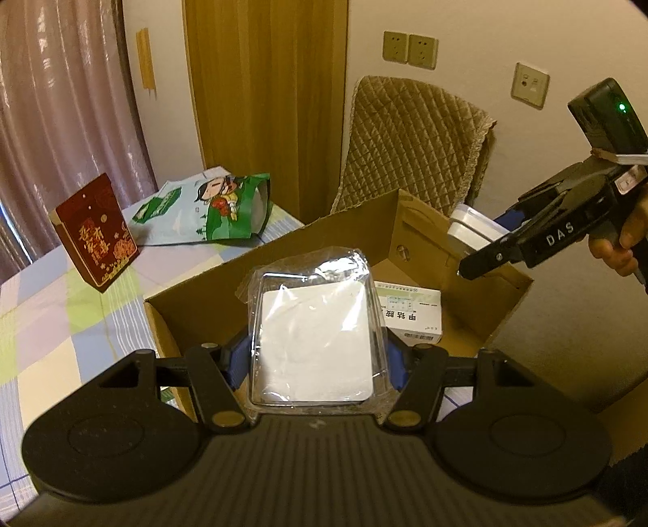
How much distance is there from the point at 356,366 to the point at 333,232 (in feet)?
0.80

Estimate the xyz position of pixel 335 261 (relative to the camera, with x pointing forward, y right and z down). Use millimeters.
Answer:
(148, 9, 1)

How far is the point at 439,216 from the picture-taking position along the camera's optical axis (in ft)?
1.10

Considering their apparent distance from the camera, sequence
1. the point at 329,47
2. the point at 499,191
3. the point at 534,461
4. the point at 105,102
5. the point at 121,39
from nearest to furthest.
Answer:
the point at 534,461 < the point at 499,191 < the point at 329,47 < the point at 121,39 < the point at 105,102

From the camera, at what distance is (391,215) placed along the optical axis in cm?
39.8

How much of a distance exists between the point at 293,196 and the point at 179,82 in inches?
20.44

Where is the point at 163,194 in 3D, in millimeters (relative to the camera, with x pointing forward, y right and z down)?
(572, -327, -136)

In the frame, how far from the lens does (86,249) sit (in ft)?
1.17

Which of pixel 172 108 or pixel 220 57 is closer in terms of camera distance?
pixel 220 57

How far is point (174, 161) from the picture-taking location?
0.91 m

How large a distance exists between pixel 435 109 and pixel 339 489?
0.77 m

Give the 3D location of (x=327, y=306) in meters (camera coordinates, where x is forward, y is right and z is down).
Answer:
(0.129, 0.004, 0.021)

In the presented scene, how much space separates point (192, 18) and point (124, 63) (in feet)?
2.58

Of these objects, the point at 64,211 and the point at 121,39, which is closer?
the point at 64,211

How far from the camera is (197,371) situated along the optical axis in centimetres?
7.8

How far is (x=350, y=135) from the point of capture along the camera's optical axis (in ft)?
2.81

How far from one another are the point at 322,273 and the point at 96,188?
0.40 meters

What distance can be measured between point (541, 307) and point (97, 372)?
3.292ft

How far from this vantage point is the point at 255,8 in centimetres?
51.5

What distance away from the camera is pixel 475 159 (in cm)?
59.0

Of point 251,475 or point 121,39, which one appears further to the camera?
point 121,39

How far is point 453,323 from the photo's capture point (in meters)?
0.37

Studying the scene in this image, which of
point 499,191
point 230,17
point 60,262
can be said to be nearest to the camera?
point 60,262
